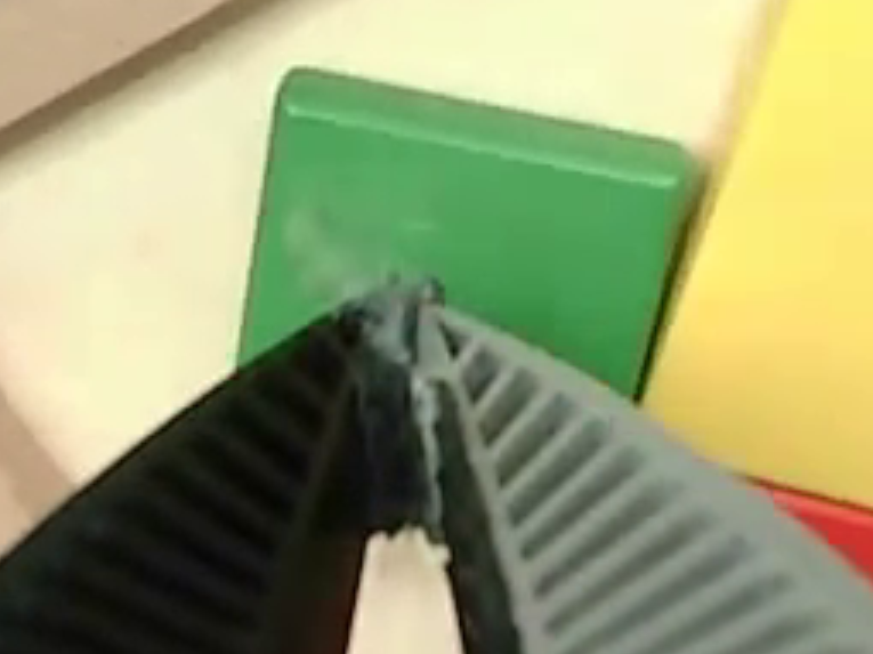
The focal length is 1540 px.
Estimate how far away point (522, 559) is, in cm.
9.7
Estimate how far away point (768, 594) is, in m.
0.091
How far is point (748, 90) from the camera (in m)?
0.129
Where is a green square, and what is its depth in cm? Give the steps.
Pixel: (542, 224)
Edge pixels: (262, 211), (665, 273)
Size in pixels = sqrt((665 - 262)^2 + (273 - 211)^2) = 408 px
Actual size ≈ 3.5 cm
Distance = focal length * actual size / size in pixels = 1540 * 3.5 / 408 = 13.2 cm
